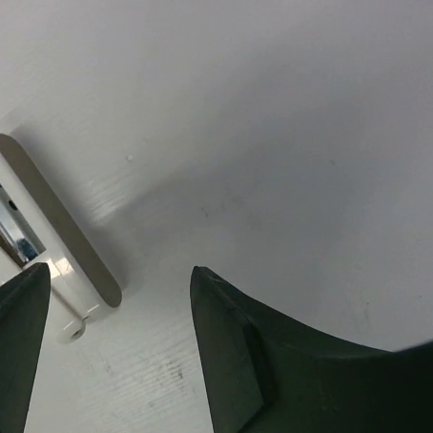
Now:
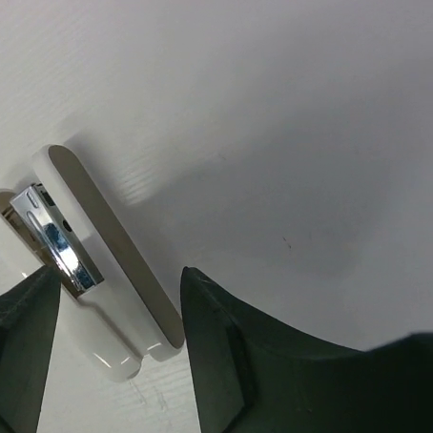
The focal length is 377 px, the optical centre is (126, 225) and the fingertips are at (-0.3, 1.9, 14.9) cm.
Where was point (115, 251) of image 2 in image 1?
[56, 225]
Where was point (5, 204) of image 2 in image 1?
out of view
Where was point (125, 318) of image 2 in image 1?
[65, 283]
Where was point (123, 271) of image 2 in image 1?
[63, 242]
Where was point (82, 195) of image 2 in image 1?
[25, 178]
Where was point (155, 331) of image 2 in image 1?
[93, 293]
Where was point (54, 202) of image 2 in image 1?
[1, 184]
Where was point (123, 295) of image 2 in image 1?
[63, 262]
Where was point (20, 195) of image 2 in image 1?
out of view
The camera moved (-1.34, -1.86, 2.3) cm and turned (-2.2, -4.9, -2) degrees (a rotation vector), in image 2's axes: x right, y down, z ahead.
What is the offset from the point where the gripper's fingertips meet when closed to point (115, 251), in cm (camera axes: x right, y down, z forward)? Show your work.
Same point in image 1: (56, 225)
Lens distortion: small
With the camera's turn undone = (56, 225) rotated by (2.2, 4.9, 2) degrees = (89, 209)
Disparity in y = 209 - 251 = -42 px
Pixels from centre = 209 - 225 = -16 px
Depth = (focal length * move down - pixels from centre * move ahead) / disparity = (377 * (-1.86) - (-16) * 2.3) / (-42) = (-701.22 - (-36.8)) / (-42) = -664.42 / (-42) = 15.8 cm
Right of the camera = (x - centre x) * depth / focal length = (115 - 126) * 15.8 / 377 = -0.5 cm
Down from the camera = (y - centre y) * depth / focal length = (251 - 225) * 15.8 / 377 = 1.1 cm
From the fingertips = (right, down, depth) - fingertips = (-0.5, 1.1, 15.8) - (-0.3, 1.9, 14.9) = (-0.2, -0.8, 0.9) cm
Between the fingers? maybe
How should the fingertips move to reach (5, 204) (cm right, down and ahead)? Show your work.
Same point in image 1: out of view, so can't triangulate
Estimated depth: about 16.7 cm
Right of the camera = (x - centre x) * depth / focal length = (5 - 126) * 16.7 / 377 = -5.4 cm
Down from the camera = (y - centre y) * depth / focal length = (204 - 225) * 16.7 / 377 = -0.9 cm
From the fingertips = (right, down, depth) - fingertips = (-5.4, -0.9, 16.7) - (-0.3, 1.9, 14.9) = (-5.1, -2.8, 1.8) cm
Between the fingers? no
